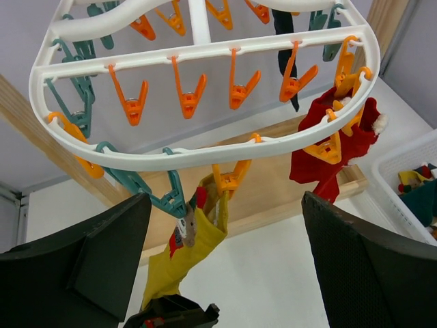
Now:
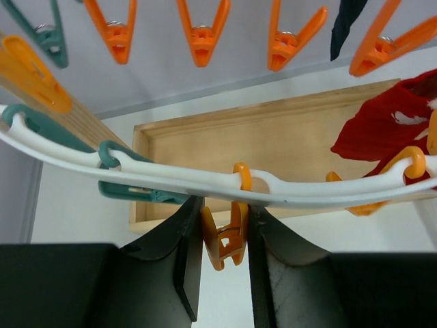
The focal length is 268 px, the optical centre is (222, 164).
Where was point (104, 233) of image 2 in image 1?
hidden
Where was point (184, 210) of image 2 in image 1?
on the gripper
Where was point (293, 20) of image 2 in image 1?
[235, 78]
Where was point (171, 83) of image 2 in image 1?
[143, 135]
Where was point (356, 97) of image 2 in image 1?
[292, 127]
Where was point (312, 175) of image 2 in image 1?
[270, 191]
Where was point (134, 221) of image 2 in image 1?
hidden
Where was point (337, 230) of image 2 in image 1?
[298, 230]
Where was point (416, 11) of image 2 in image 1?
[319, 65]
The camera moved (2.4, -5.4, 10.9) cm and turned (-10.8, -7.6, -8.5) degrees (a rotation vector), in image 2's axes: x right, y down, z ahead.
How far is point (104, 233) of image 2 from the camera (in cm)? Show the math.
In image 1: hidden, so can't triangulate
Depth: about 56.8 cm
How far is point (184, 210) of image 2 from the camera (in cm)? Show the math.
In image 1: it moves with the camera, so can't triangulate
Depth: about 11.6 cm
